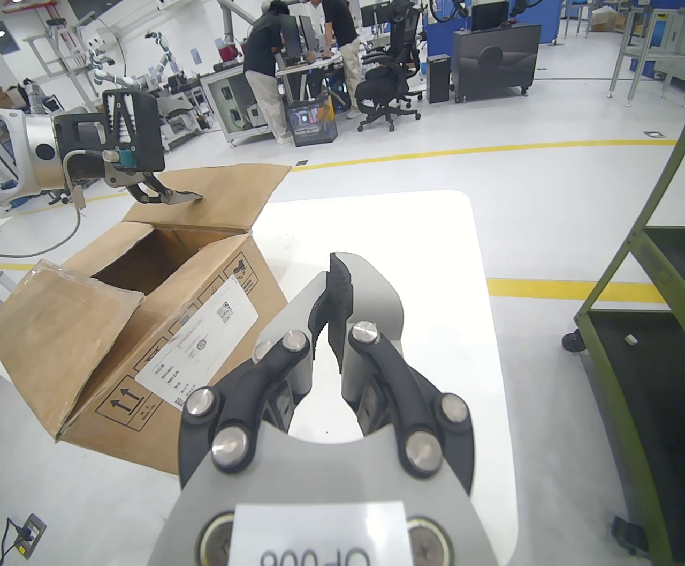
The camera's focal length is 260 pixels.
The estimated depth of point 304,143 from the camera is two hundred eighty-two centimetres.
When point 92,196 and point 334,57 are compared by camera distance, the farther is point 92,196.
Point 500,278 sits one hundred nine centimetres from the camera.
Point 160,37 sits three hundred ninety-seven centimetres from the camera.
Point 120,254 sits thirty-three centimetres from the camera.
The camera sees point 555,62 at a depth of three hundred thirty-seven centimetres.
